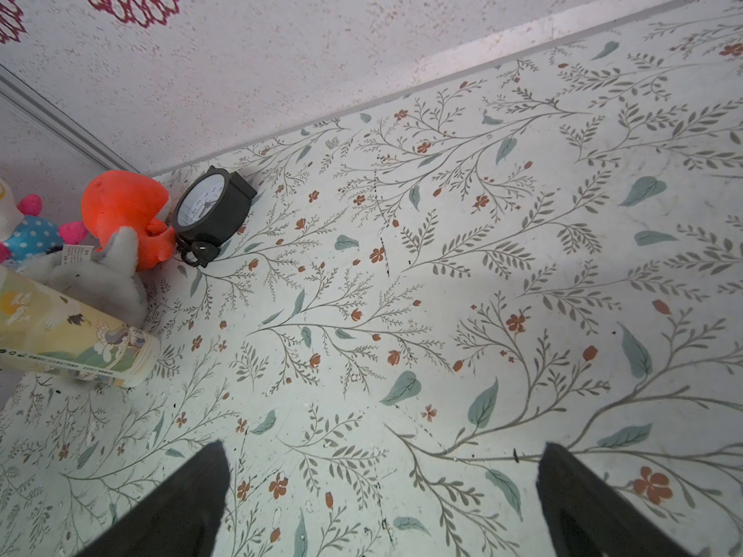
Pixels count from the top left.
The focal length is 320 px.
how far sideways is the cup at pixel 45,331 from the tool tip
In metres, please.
left by 0.316
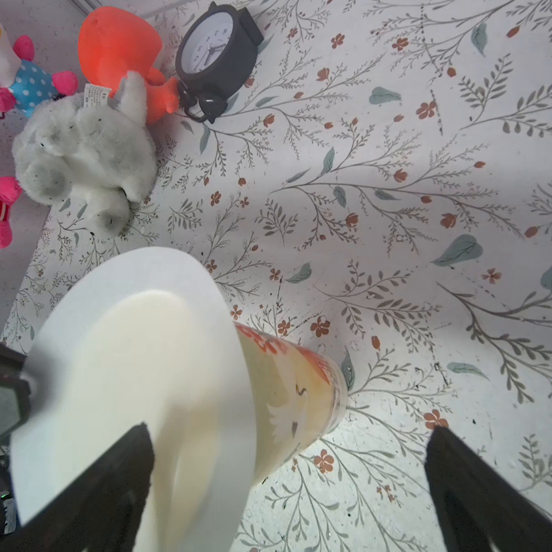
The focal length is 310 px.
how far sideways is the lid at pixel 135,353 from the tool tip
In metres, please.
left by 0.064
